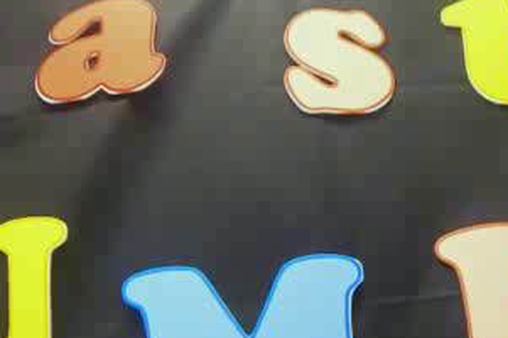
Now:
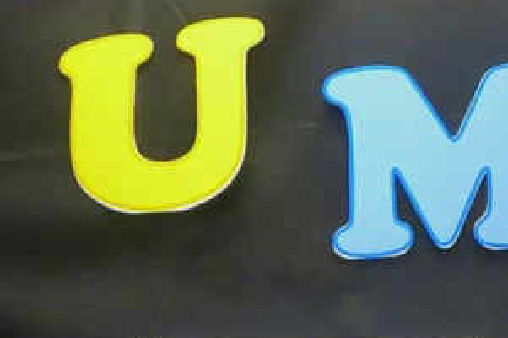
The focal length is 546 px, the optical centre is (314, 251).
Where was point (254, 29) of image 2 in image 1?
[58, 230]
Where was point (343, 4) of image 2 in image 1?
[148, 196]
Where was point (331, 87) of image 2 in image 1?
[130, 289]
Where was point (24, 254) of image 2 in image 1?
out of view
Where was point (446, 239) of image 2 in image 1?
out of view
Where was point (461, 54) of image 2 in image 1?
[262, 245]
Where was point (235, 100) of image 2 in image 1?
[41, 300]
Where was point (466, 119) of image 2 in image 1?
[262, 317]
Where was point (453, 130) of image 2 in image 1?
[248, 330]
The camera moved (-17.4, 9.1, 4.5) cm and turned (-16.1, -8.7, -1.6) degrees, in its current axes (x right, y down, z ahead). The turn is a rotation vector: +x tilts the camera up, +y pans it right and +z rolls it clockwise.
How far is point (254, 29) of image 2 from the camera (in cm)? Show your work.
In image 1: (58, 230)
Lens distortion: too large to triangulate
Estimated depth ~ 71.7 cm
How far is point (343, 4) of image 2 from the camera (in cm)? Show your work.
In image 1: (148, 196)
Lens distortion: too large to triangulate
Estimated depth ~ 71.5 cm
